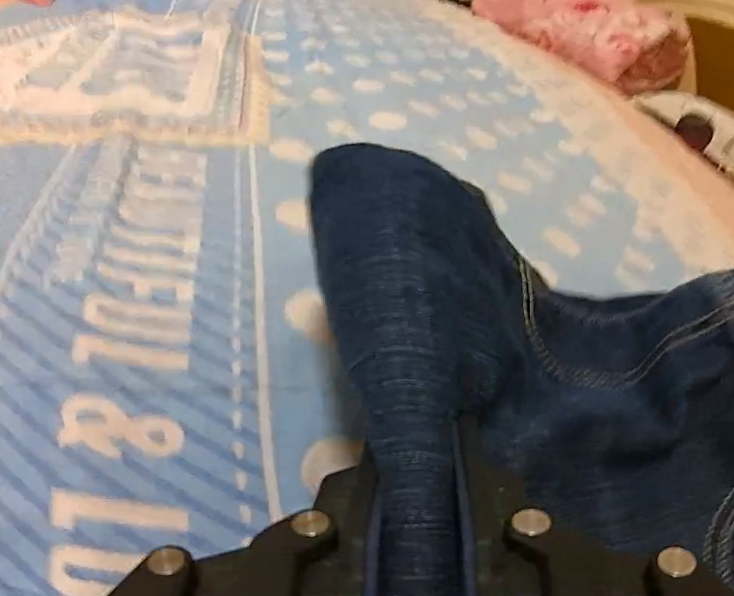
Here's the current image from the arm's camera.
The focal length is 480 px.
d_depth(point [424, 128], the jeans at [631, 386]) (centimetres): 18.8
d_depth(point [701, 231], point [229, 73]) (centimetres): 8.3
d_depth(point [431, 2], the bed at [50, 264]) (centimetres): 92.2
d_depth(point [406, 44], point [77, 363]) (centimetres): 44.6
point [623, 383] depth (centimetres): 20.1
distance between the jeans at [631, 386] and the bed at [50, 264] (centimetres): 28.2
